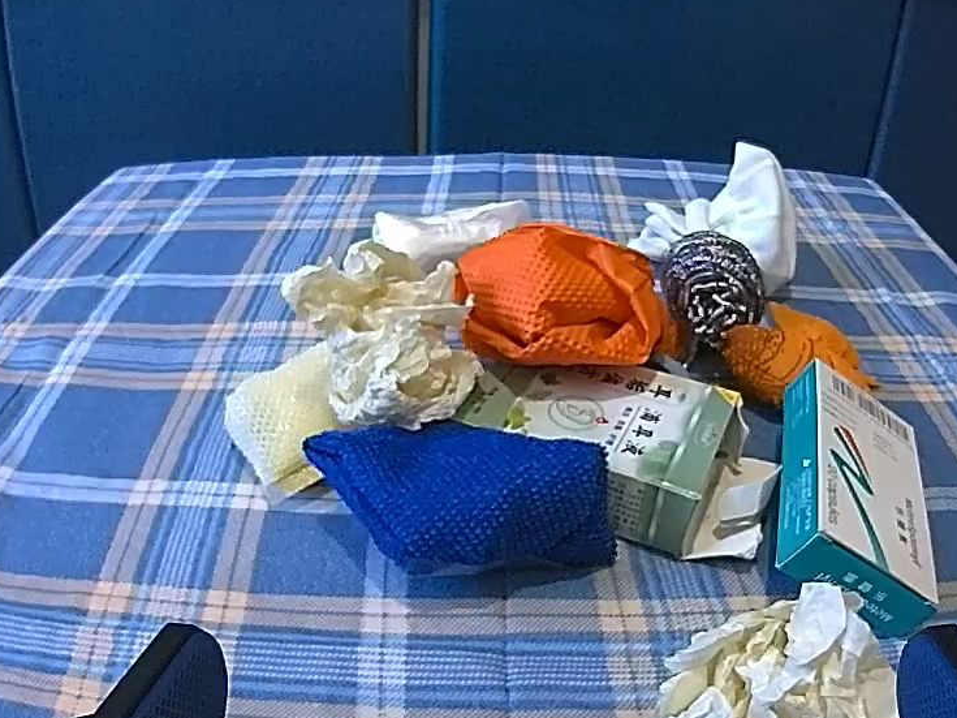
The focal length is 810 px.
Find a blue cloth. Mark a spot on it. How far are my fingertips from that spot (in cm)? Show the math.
Where the fingertips would meet: at (568, 608), depth ≈ 13.1 cm
Blue cloth: at (453, 498), depth ≈ 21.0 cm
Forward = object depth − fingertip depth = 21.0 − 13.1 = 7.9 cm
Right of the fingertips ≈ -3.0 cm
Down from the fingertips ≈ -0.8 cm
Straight-line distance = √(forward² + right² + down²) = √(7.9² + (-3.0)² + (-0.8)²) = 8.5 cm
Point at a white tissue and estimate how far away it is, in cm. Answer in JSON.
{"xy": [779, 710], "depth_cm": 15.1}
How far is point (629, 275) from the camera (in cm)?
26.3
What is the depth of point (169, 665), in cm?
9.3
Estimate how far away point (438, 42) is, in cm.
62.6
